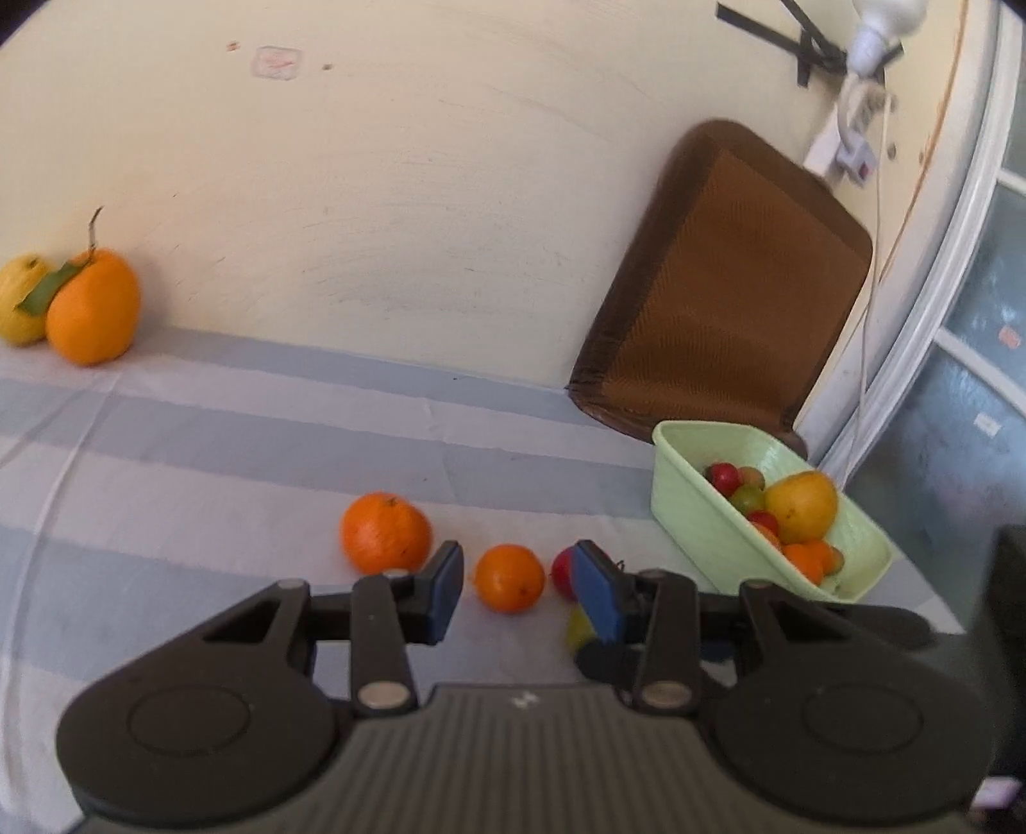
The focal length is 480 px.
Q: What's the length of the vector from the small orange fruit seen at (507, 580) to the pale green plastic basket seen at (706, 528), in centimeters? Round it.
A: 13 cm
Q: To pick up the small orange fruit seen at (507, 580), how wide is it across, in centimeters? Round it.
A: 3 cm
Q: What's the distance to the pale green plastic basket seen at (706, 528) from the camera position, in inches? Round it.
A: 10 in
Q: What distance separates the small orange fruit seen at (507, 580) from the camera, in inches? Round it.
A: 8 in
